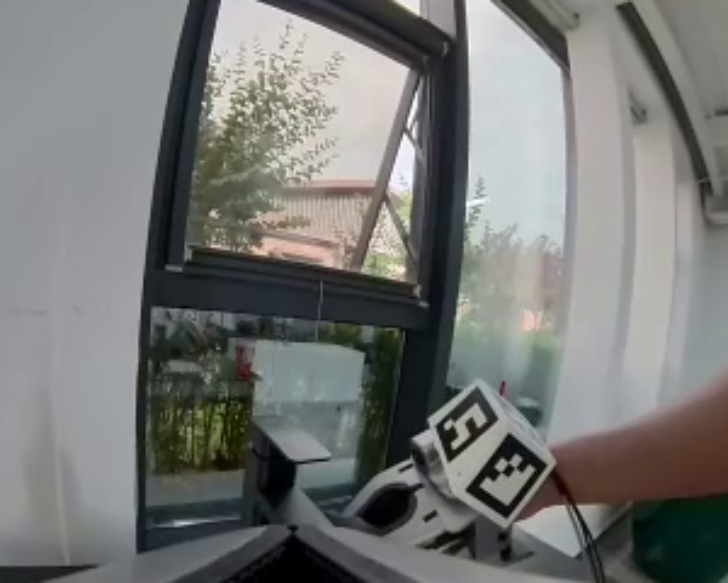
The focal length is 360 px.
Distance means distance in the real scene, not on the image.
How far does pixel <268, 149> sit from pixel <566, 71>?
approximately 1874 mm
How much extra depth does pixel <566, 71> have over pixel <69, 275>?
approximately 1505 mm
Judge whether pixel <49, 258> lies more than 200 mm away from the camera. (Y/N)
Y
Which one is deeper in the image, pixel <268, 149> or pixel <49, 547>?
pixel <268, 149>
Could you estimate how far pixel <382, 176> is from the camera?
approximately 1040 mm
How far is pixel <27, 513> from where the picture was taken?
approximately 272 mm
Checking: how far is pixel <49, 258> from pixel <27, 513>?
approximately 317 mm
